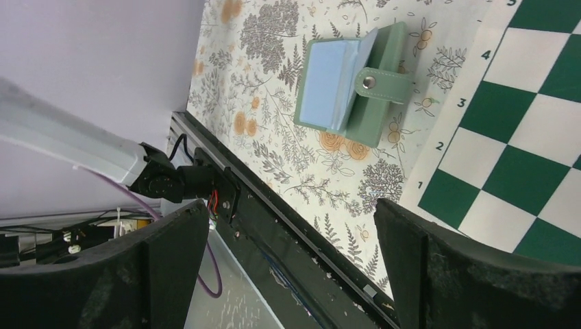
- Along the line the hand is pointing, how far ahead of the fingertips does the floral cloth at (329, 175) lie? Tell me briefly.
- 13cm ahead.
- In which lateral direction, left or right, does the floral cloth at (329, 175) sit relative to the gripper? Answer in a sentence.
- Pretty sure it's right.
